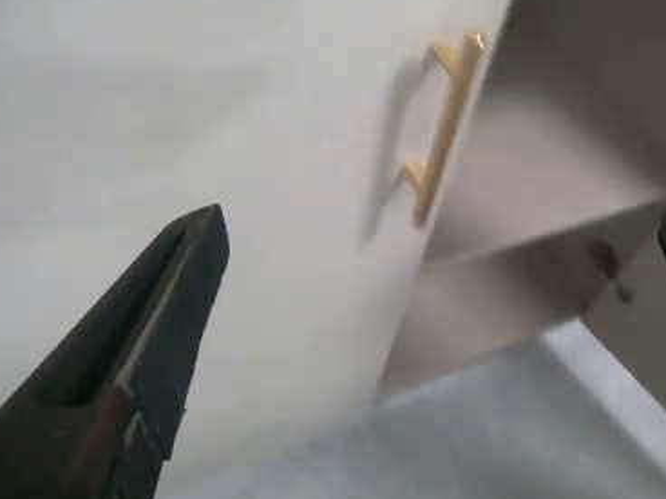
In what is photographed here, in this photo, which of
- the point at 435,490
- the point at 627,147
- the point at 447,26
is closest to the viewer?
the point at 447,26

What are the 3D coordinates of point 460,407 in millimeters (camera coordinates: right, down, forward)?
(210, 257, 939)

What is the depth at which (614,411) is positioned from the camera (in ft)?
3.187

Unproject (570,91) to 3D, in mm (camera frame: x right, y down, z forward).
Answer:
(295, -197, 696)

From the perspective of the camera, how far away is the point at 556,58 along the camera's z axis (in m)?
0.717

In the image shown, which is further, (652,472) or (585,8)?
(652,472)

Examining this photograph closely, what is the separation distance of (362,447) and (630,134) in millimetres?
580

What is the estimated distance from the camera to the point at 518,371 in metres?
0.979

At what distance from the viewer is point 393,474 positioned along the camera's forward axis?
0.880 metres

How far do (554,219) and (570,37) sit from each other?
0.286 meters

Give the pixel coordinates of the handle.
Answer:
(451, 127)

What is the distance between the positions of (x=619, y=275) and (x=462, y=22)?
25.38 inches

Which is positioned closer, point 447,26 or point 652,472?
point 447,26

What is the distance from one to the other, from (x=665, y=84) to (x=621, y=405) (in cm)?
60.0

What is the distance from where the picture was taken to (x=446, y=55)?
30.0cm

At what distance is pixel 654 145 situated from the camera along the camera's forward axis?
2.191 ft

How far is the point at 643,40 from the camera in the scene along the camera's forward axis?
0.629 m

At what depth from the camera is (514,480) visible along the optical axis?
890mm
